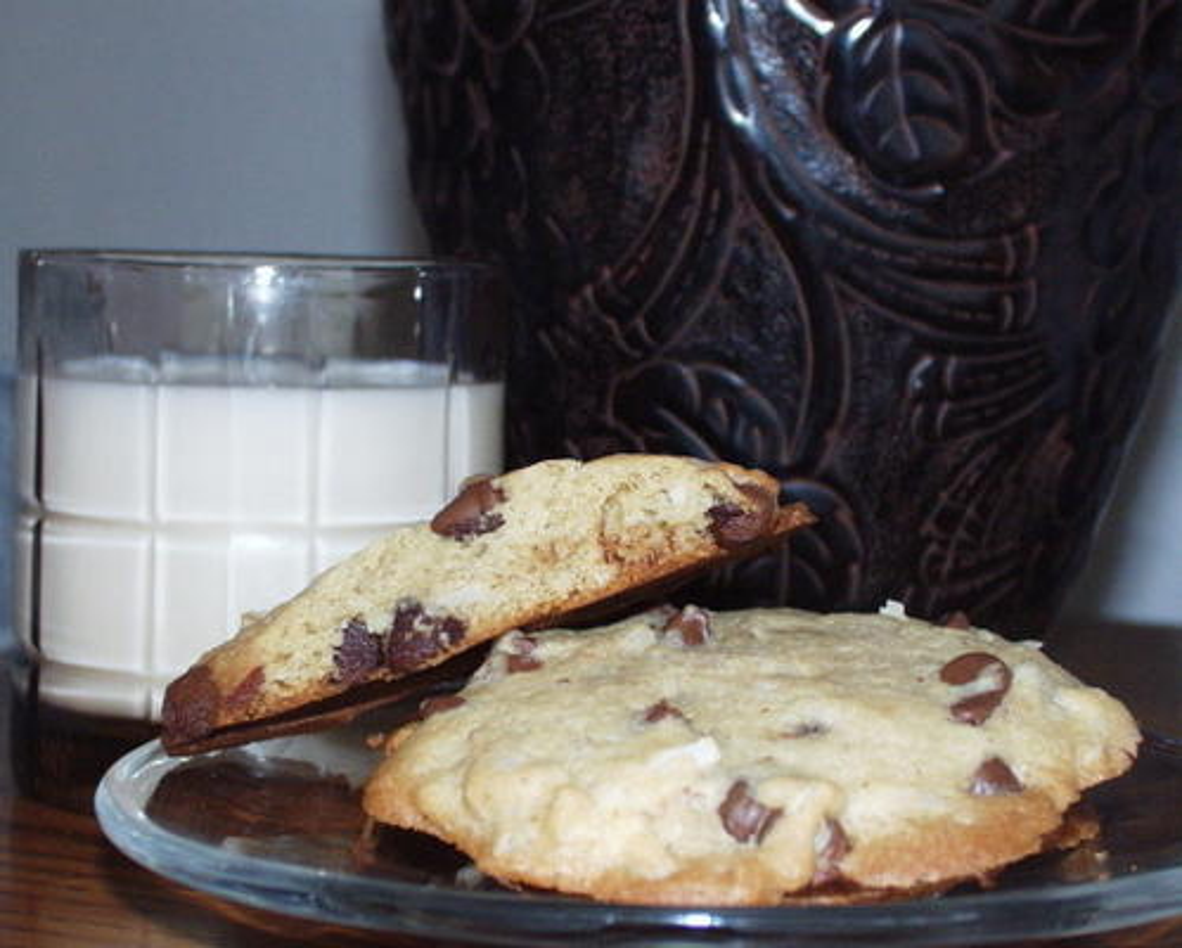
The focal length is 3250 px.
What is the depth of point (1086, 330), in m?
0.586
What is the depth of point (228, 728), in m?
0.463
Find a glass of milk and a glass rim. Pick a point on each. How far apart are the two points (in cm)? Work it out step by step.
Glass of milk: pixel (228, 442), depth ≈ 51.8 cm
Glass rim: pixel (252, 261), depth ≈ 53.6 cm
Difference across the image ≈ 3.0 cm
Depth difference = 53.6 - 51.8 = 1.8 cm
Total distance = sqrt(difference across the image^2 + depth difference^2) = sqrt(3.0^2 + 1.8^2) = 3.5 cm
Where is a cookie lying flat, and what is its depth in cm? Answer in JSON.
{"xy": [749, 757], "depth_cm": 43.5}
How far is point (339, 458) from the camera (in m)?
0.525
